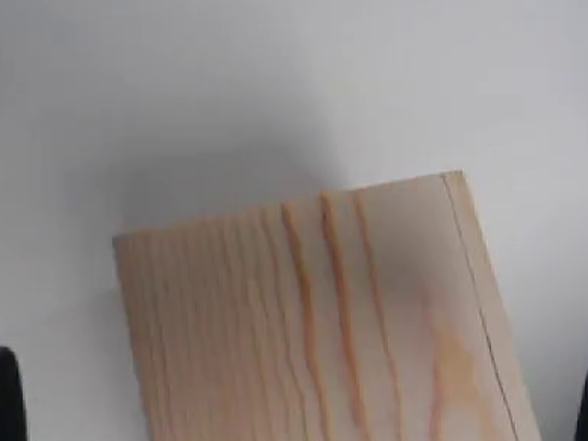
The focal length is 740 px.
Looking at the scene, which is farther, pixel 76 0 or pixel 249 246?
pixel 76 0

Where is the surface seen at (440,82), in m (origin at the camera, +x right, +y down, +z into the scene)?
(0.048, -0.045, 0.247)

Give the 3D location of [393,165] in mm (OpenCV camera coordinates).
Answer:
(32, -17, 238)

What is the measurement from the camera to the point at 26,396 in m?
0.21

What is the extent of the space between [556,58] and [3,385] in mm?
212

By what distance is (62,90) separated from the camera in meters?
0.22

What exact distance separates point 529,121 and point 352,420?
147 millimetres

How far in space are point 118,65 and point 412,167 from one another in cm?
9.7

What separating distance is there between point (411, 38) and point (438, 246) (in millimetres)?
119

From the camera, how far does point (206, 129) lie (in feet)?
0.75

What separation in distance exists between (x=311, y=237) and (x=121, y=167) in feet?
0.32

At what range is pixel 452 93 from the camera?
247 mm

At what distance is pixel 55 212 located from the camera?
0.713ft

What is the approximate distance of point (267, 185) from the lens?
0.23 m

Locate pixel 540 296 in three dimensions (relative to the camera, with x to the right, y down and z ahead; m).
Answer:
(0.078, 0.024, 0.239)

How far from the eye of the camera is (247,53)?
0.776 feet

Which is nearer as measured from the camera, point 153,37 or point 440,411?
point 440,411

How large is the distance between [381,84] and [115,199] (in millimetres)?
92

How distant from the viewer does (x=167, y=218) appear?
222mm

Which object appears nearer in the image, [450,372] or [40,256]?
[450,372]

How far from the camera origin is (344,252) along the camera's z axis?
0.476ft
